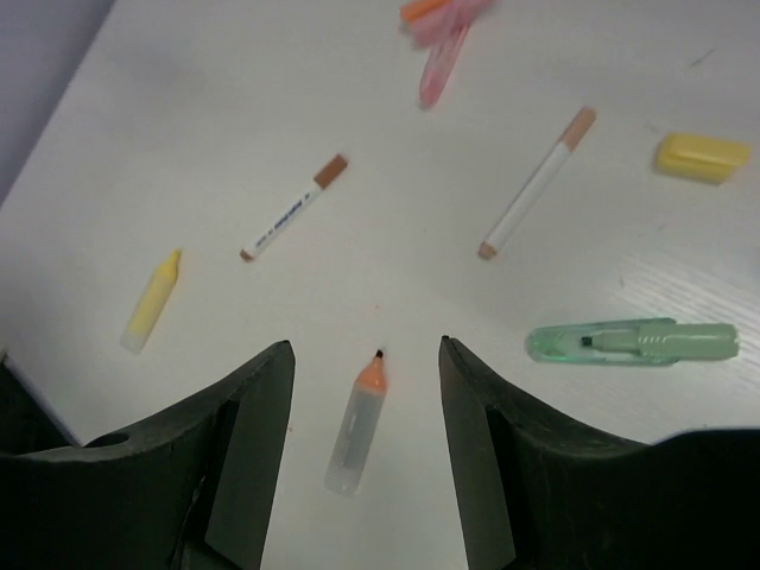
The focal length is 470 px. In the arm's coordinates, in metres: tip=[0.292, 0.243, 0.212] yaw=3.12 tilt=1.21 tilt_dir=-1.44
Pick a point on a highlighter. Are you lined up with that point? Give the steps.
Highlighter: pixel (159, 287)
Going straight down, the gripper lands at: (484, 394)
Gap right in the image ≈ -0.294 m
Gap up in the image ≈ 0.111 m
Image right, in the arm's axes = (cos(yaw), sin(yaw)) = (cos(3.12), sin(3.12)) = (-1.000, 0.022)
Image up, in the arm's axes = (-sin(yaw), cos(yaw)) = (-0.022, -1.000)
Move = gap right × image right + gap up × image up = -0.294 × (-1.000, 0.022) + 0.111 × (-0.022, -1.000) = (0.292, -0.117) m
Goal = tip + move = (0.292, 0.243) + (0.292, -0.117) = (0.584, 0.126) m
Length of the move = √(0.292² + (-0.117)²) = 0.315 m
Lined up (within 0.02 m)? 0.315 ≥ 0.02, so no
